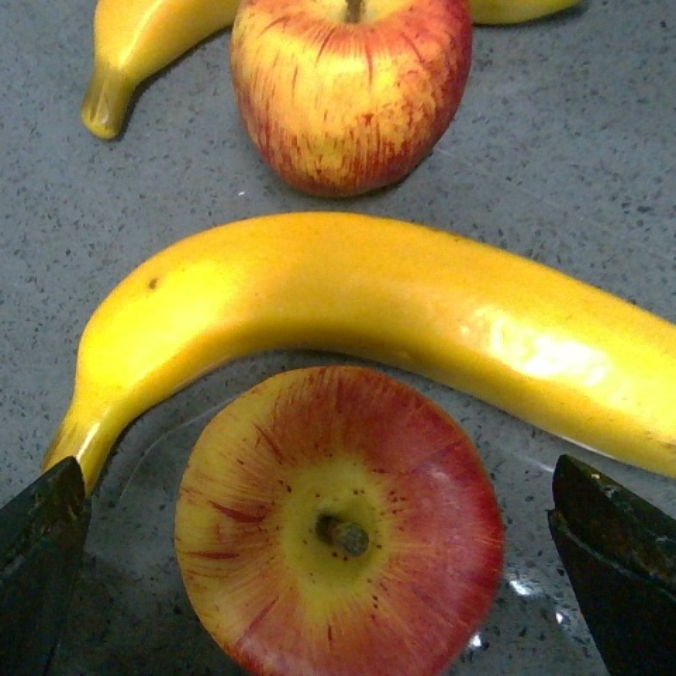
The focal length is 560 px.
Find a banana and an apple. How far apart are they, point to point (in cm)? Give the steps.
Banana: at (449, 309), depth ≈ 14.3 cm
Apple: at (340, 534), depth ≈ 10.5 cm
Difference in the image plane ≈ 5.6 cm
Depth difference = 14.3 − 10.5 = 3.8 cm
Total distance = √(difference in the image plane² + depth difference²) = √(5.6² + 3.8²) = 6.8 cm
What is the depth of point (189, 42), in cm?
23.1
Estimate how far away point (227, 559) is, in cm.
10.6
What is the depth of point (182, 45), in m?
0.229
